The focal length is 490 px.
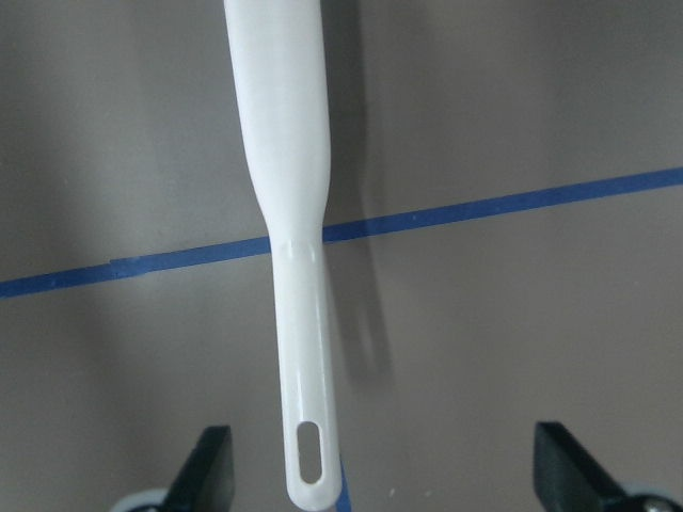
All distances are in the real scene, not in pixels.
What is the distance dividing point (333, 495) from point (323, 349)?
62 millimetres

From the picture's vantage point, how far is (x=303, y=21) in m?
0.202

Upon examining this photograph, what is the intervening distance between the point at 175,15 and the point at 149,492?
0.288m

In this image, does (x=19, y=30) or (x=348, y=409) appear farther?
(x=348, y=409)

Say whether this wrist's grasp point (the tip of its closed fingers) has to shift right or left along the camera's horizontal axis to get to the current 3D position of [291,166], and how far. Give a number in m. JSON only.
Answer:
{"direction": "left", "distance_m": 0.035}

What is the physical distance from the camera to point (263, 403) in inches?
12.05

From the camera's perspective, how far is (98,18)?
0.245m

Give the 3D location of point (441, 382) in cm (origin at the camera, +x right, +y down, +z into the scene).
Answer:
(5.8, 8.1, 30.7)

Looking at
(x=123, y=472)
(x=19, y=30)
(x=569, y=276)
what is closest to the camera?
(x=19, y=30)

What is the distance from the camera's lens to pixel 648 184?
0.911ft

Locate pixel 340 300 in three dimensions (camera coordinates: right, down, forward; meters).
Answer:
(-0.004, 0.028, 0.290)

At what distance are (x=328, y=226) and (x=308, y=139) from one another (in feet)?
0.245

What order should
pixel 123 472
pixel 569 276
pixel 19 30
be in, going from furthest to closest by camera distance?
pixel 123 472 > pixel 569 276 > pixel 19 30

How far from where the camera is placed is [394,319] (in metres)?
0.294

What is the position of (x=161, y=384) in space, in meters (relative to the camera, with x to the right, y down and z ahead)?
(-0.113, 0.080, 0.300)

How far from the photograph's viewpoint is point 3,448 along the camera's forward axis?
30.8 centimetres

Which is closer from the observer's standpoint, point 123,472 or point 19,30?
point 19,30

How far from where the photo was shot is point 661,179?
0.909 feet

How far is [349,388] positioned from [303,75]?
189mm

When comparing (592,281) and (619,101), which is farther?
(592,281)

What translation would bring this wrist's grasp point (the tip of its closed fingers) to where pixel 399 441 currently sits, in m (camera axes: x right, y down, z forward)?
(0.022, 0.061, 0.157)

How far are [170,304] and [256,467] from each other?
12.2cm

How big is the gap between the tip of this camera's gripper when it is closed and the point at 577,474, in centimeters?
6.2

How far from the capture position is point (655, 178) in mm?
277

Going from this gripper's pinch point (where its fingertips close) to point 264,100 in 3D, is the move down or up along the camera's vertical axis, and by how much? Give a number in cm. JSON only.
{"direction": "up", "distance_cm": 12.2}

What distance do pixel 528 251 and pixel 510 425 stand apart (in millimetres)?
116

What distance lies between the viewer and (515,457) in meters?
0.323
